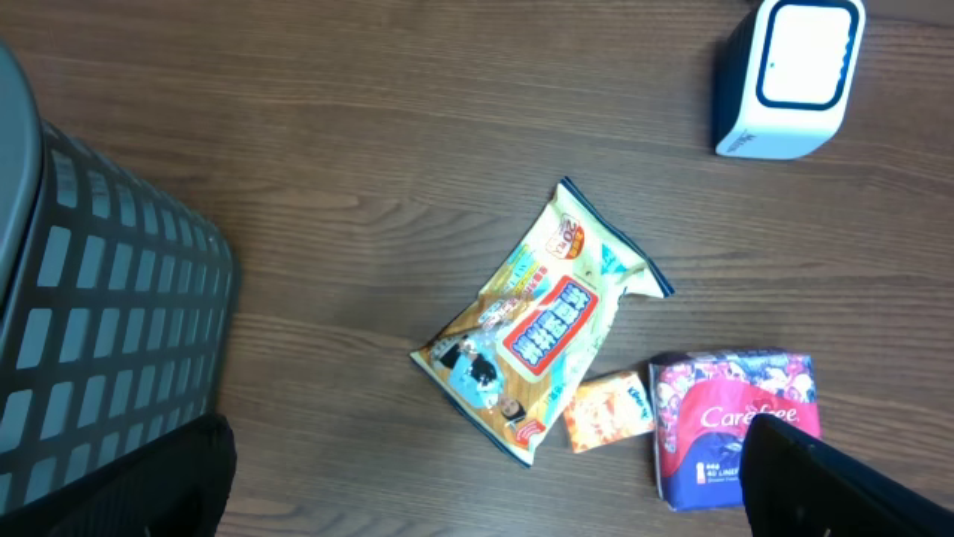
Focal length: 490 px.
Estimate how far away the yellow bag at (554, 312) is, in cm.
41.6
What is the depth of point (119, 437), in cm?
28.9
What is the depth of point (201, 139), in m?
0.460
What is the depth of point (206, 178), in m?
0.456
